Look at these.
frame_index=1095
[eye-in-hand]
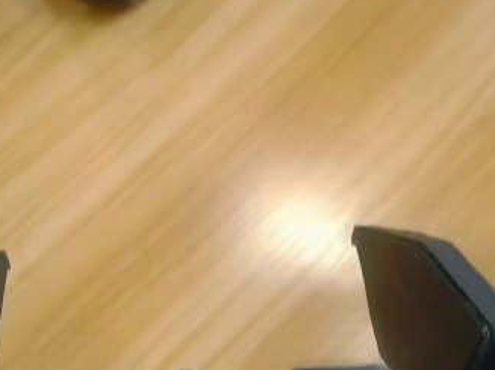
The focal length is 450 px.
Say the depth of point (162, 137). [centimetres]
27.8 cm
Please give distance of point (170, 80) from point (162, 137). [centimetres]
3.6 cm
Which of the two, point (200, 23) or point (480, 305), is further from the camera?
point (200, 23)
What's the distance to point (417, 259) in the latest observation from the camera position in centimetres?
9.8 cm
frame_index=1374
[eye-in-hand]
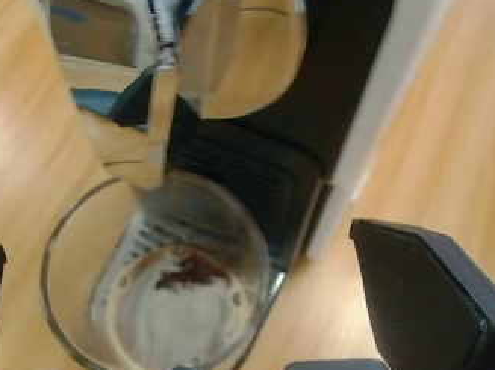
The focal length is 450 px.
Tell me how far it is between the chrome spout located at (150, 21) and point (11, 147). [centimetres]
24.0 cm
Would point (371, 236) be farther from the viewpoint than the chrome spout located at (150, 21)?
yes
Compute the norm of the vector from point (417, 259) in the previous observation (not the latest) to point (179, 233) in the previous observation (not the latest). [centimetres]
18.4 cm
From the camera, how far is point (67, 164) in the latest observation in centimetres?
27.6 cm
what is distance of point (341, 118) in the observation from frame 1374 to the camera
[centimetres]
11.7 cm
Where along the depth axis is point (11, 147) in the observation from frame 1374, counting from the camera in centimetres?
28.1 cm
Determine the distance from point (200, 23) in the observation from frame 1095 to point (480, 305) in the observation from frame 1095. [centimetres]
26.1 cm
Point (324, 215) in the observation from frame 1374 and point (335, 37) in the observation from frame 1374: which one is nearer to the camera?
point (335, 37) in the observation from frame 1374
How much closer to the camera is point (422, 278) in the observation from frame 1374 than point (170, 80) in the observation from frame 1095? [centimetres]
19.4 cm
